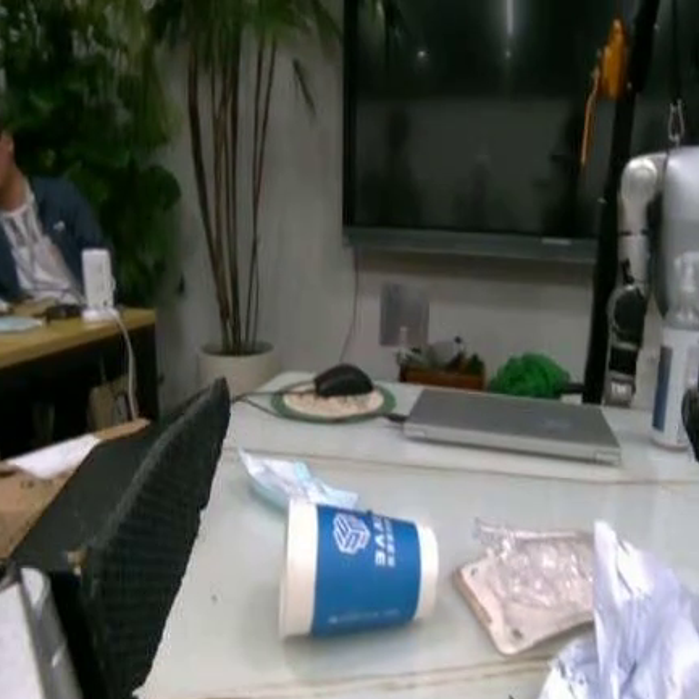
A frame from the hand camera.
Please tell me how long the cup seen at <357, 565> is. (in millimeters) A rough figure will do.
about 121 millimetres

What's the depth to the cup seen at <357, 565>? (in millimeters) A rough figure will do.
about 395 millimetres

